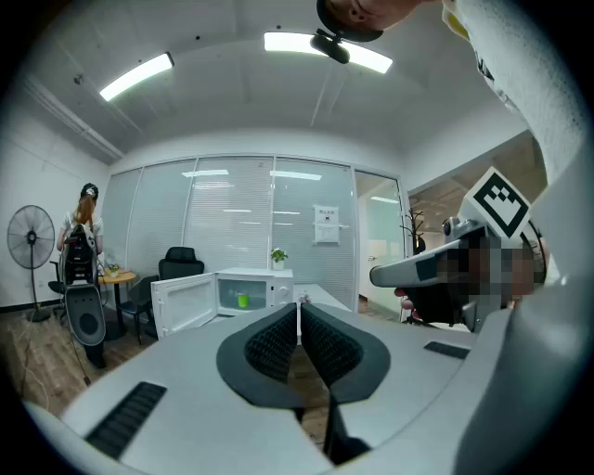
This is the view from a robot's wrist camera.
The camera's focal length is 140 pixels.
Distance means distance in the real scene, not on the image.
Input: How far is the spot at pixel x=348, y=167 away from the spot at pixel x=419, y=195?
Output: Approx. 138cm.
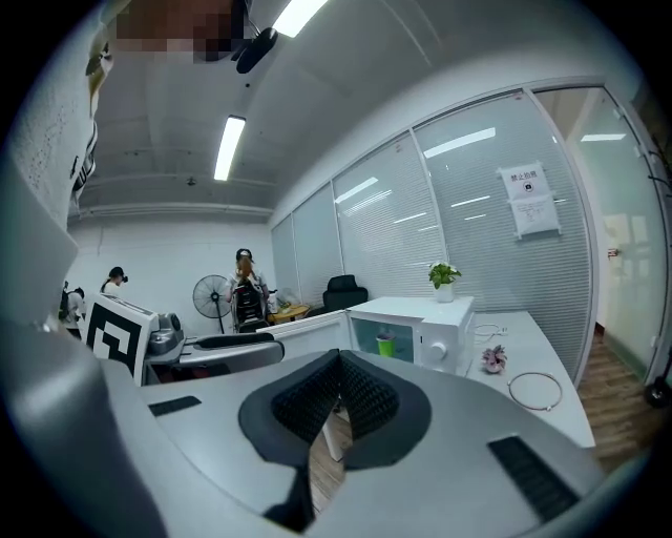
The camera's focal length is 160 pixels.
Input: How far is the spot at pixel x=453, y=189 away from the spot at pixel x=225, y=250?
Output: Approx. 391cm.
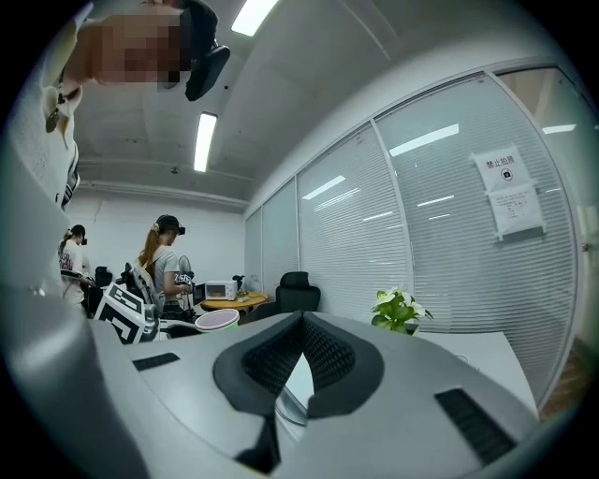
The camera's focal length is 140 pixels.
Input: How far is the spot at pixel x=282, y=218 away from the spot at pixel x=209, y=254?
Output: Approx. 225cm.
